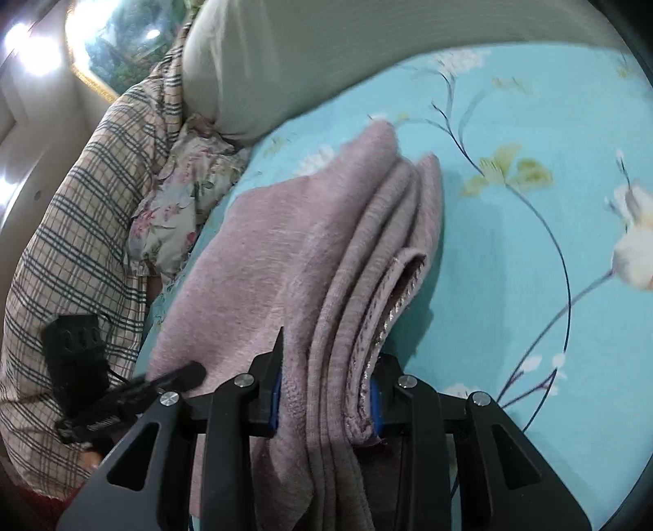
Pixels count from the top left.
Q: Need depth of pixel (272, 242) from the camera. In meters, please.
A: Roughly 0.170m.
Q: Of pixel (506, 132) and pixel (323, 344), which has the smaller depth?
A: Pixel (323, 344), it seems.
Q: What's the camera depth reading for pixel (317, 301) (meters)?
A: The camera is 0.093m from pixel (317, 301).
